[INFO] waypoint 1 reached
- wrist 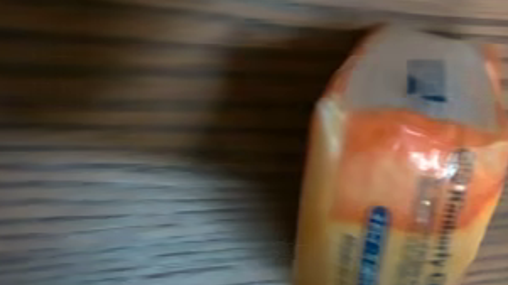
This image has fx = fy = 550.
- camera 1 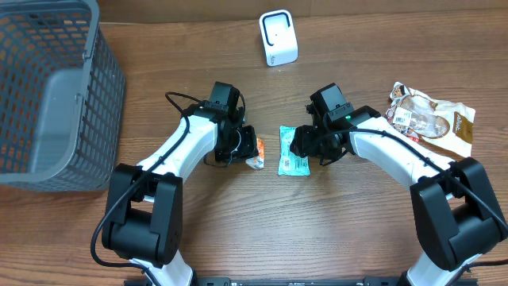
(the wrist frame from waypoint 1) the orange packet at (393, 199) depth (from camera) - 6.4 centimetres.
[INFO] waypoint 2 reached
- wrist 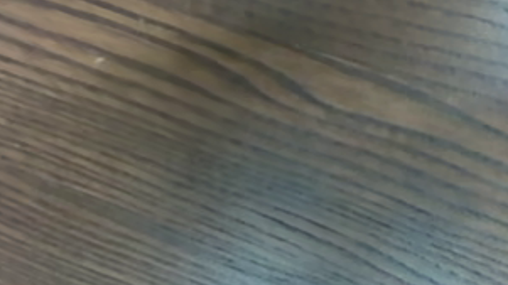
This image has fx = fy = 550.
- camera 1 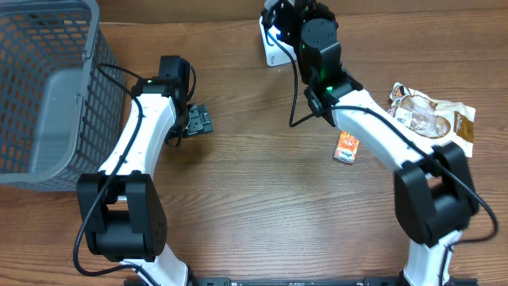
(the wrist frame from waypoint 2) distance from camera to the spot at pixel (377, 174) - 17.1 centimetres.
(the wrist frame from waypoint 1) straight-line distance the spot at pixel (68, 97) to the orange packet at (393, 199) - 6.5 centimetres.
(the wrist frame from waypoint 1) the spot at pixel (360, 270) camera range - 6.8 centimetres.
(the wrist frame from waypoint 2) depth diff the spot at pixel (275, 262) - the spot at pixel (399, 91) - 2.9 centimetres.
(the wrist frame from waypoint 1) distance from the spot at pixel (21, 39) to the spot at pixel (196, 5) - 2.9 centimetres.
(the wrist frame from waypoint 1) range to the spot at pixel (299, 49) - 10.7 centimetres.
